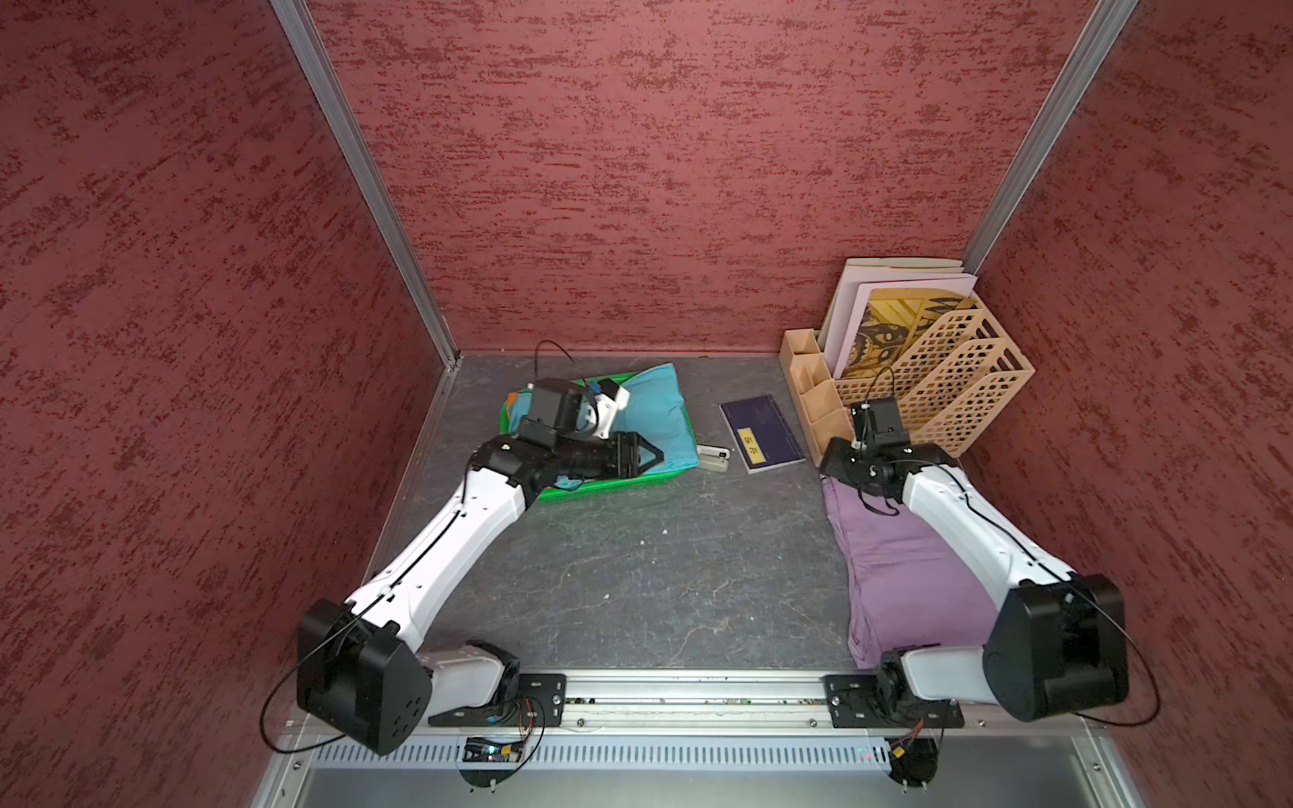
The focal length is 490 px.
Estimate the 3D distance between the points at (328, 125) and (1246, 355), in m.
1.322
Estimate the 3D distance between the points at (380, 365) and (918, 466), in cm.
96.3
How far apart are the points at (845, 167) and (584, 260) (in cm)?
54.3
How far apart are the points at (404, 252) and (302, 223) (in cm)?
26.0
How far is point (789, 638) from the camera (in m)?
0.818
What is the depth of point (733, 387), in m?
1.174
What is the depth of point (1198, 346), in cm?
61.4
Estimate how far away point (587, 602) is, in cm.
85.4
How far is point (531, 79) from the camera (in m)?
0.786
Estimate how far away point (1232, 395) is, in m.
0.578
